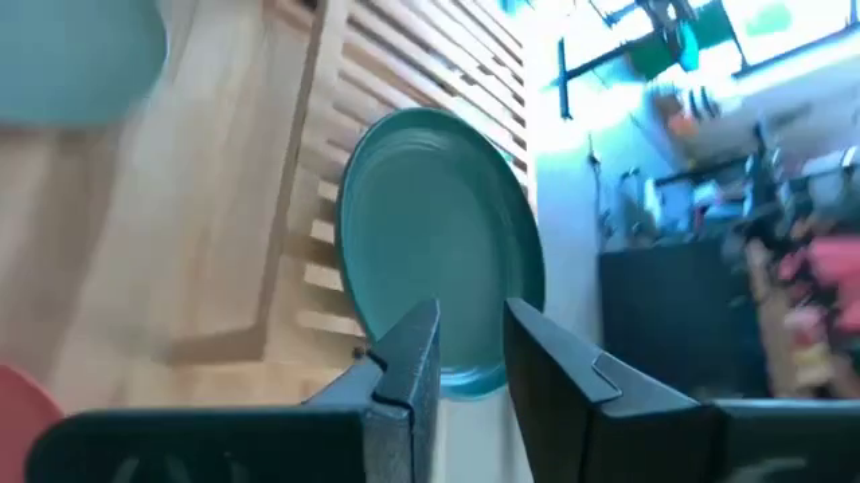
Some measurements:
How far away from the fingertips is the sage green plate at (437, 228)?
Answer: 20.8 cm
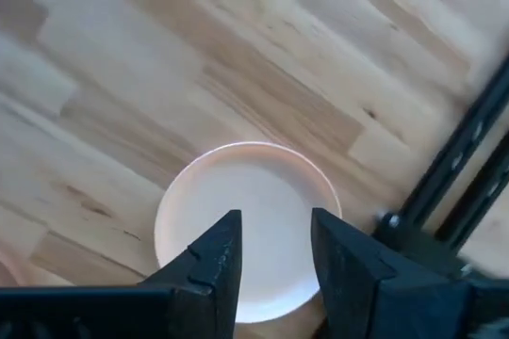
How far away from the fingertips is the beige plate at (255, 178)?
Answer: 20.4 cm
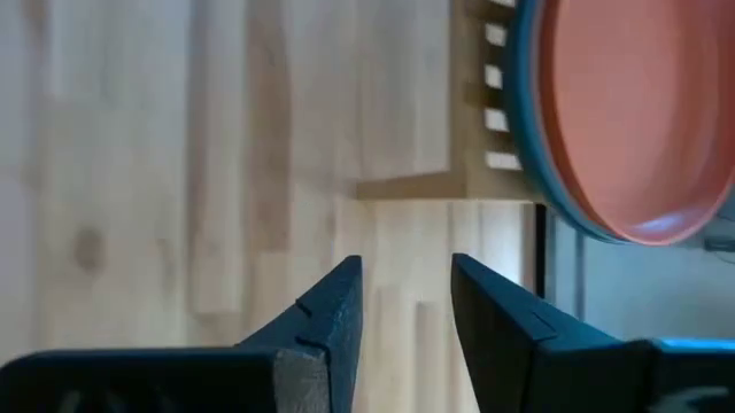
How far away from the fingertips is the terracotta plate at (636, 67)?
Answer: 23.7 cm
